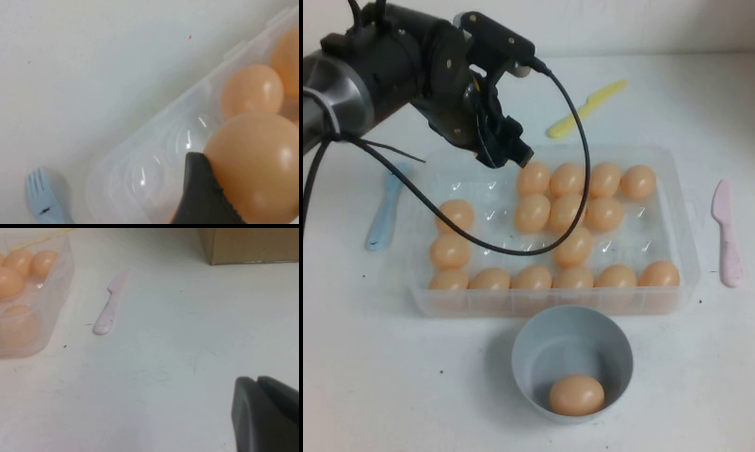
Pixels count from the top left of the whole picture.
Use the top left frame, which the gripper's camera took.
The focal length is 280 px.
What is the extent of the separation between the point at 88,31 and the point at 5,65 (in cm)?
9.5

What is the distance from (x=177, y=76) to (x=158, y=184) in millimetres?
94

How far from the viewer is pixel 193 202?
7.5 centimetres

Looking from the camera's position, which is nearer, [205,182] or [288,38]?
[205,182]

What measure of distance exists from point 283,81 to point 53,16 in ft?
0.737

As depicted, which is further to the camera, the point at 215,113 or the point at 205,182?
the point at 215,113

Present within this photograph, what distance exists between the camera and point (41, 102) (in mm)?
278

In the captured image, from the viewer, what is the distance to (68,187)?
10.29 inches

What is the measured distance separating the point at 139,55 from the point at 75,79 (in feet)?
0.217

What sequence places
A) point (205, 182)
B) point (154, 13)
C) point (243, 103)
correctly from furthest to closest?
1. point (154, 13)
2. point (243, 103)
3. point (205, 182)

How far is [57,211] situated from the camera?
0.848ft

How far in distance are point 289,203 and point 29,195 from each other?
237mm

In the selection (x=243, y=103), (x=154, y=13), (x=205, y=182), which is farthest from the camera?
(x=154, y=13)

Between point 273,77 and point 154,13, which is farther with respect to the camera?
point 154,13

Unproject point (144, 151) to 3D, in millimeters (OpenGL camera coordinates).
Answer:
(-5, -32, -243)

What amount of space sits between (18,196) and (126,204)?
0.108 meters

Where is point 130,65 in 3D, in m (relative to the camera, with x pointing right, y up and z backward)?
(-0.018, 0.045, -0.260)

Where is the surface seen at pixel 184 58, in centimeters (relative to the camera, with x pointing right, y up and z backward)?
(2.9, 5.0, -25.0)

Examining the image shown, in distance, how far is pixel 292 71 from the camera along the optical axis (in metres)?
0.200

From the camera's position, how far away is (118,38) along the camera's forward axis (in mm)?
269

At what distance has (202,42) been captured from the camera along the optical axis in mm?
250

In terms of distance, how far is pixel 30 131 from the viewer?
0.277 m

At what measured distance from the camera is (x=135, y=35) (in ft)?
0.872
